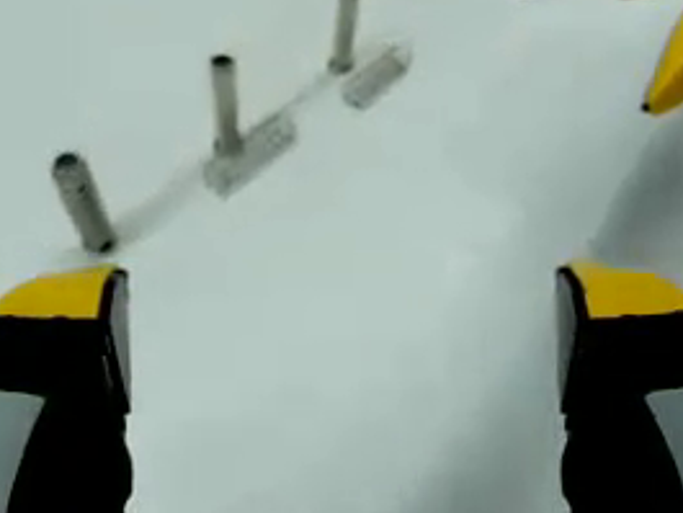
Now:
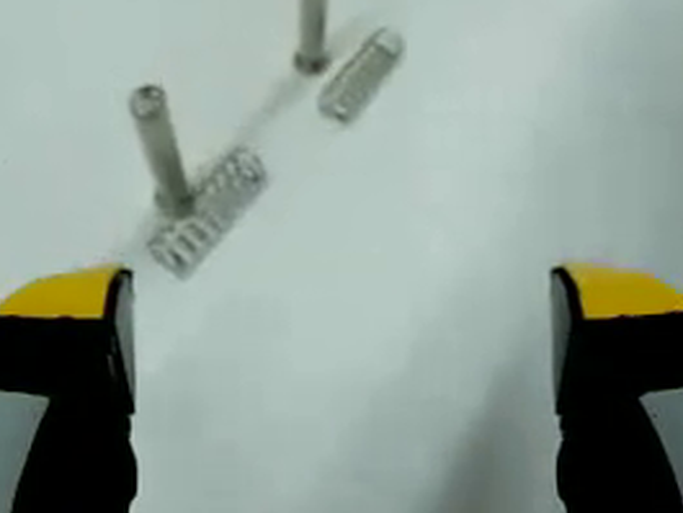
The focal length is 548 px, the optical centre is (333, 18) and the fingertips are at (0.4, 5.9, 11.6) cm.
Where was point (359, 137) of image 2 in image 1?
[372, 123]
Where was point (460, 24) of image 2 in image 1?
[466, 46]
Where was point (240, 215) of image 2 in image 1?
[276, 162]
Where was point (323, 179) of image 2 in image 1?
[342, 149]
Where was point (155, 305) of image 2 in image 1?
[204, 213]
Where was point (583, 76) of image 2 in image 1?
[555, 94]
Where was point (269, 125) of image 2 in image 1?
[302, 103]
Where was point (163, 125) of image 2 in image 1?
[229, 86]
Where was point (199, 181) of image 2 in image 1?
[249, 131]
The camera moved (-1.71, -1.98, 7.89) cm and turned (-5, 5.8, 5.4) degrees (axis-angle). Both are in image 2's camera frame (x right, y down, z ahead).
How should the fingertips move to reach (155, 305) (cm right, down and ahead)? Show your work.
In image 1: (204, 213)
Lens distortion: too large to triangulate
Depth ≈ 15.7 cm
Right of the camera ≈ -5.9 cm
Down from the camera ≈ 9.5 cm
Offset = (right, down, depth) - fingertips = (-5.9, 9.5, 15.7) - (0.4, 5.9, 11.6) = (-6.3, 3.6, 4.1) cm
Between the fingers? no
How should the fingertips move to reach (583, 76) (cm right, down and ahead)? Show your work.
In image 1: (555, 94)
Lens distortion: large, but it has little effect on this depth
With the camera's turn undone = (555, 94) rotated by (5, -5.8, -5.4) degrees = (495, 26)
Shift in x = 495 - 583 = -88 px
Pixels from centre = 495 - 333 = 162 px
Depth = (focal length × move right - pixels from centre × move ahead) / shift = (548 × (-1.71) - 162 × 7.89) / (-88) = (-937.08 - 1278.18) / (-88) = -2215.26 / (-88) = 25.2 cm
Right of the camera ≈ 12.4 cm
Down from the camera ≈ 2.9 cm
Offset = (right, down, depth) - fingertips = (12.4, 2.9, 25.2) - (0.4, 5.9, 11.6) = (12.0, -3.0, 13.6) cm
Between the fingers? no
